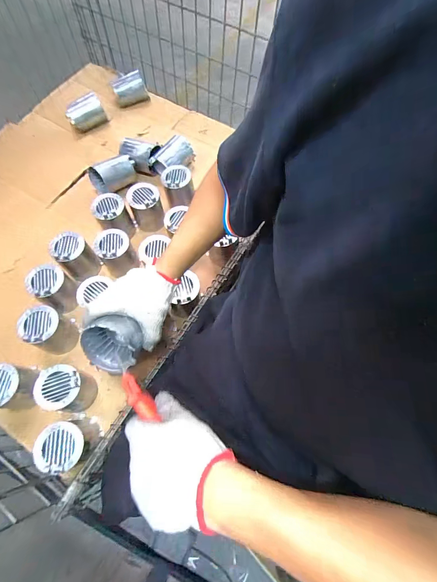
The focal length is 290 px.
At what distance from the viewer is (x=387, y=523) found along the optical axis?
24.5cm

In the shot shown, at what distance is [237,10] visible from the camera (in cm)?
77.4

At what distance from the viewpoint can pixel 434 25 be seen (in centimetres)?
13.3

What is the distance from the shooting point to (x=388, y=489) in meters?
0.275

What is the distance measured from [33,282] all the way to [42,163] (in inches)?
20.04

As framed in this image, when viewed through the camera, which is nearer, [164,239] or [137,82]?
[164,239]

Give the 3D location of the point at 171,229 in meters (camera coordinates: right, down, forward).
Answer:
(-0.120, -0.157, 0.741)

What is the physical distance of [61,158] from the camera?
0.963 meters

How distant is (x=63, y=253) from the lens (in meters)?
0.696

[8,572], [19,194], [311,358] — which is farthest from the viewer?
[19,194]

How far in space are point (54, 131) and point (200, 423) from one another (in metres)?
1.124

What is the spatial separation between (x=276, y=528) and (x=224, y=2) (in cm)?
110.0

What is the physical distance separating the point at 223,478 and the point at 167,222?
0.611 meters

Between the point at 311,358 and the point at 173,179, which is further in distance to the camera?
the point at 173,179

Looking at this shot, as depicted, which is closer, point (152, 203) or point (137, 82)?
point (152, 203)

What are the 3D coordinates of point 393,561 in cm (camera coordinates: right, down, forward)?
(13.5, 20.9, 22.4)

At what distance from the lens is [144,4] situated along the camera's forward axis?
0.887 m

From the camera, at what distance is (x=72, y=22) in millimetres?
1048

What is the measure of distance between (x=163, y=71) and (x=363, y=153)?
1.170 metres

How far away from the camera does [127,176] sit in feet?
2.921

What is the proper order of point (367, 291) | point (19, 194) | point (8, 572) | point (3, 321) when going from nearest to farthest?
1. point (367, 291)
2. point (8, 572)
3. point (3, 321)
4. point (19, 194)

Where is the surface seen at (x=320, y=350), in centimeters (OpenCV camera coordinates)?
(9.0, 5.2, 25.7)

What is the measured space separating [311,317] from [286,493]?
6.58 inches
